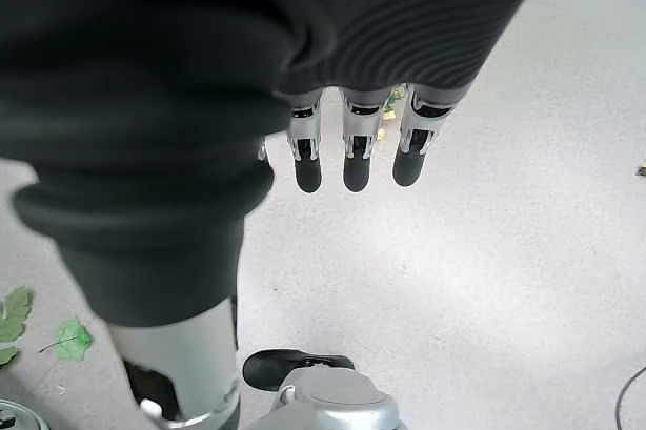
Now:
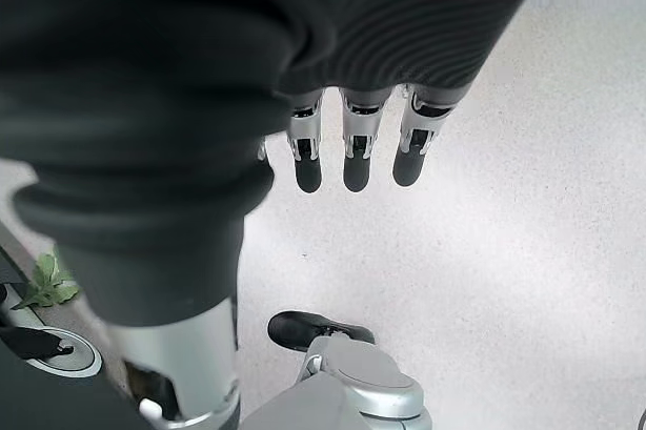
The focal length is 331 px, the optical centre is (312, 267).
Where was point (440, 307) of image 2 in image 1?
[413, 328]
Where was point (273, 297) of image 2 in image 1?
[246, 335]
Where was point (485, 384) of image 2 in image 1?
[464, 399]
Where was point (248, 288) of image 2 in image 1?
hidden
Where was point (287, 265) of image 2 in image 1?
[258, 301]
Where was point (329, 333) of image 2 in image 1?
[309, 366]
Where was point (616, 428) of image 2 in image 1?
[584, 425]
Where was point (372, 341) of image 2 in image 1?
[352, 367]
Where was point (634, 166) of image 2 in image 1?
[559, 187]
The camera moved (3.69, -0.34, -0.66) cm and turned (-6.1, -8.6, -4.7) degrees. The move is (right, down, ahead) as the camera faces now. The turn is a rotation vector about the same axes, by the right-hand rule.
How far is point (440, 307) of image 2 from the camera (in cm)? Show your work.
Match in image 1: (413, 328)
Lens distortion: small
With the camera's turn undone = (413, 328) rotated by (6.1, 8.6, 4.7) degrees = (464, 305)
Disparity in x = 464 - 440 = 24 px
Pixels from centre = 464 - 312 = 152 px
Depth = (focal length · move right - pixels from centre · move ahead) / disparity = (331 · 3.69 - 152 · (-0.66)) / 24 = (1221.39 - (-100.32)) / 24 = 1321.71 / 24 = 55.1 cm
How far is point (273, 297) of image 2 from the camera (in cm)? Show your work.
Match in image 1: (246, 335)
Lens distortion: small
With the camera's turn undone = (246, 335) rotated by (6.1, 8.6, 4.7) degrees = (293, 295)
Disparity in x = 293 - 273 = 20 px
Pixels from centre = 293 - 312 = -19 px
Depth = (focal length · move right - pixels from centre · move ahead) / disparity = (331 · 3.69 - (-19) · (-0.66)) / 20 = (1221.39 - 12.54) / 20 = 1208.85 / 20 = 60.4 cm
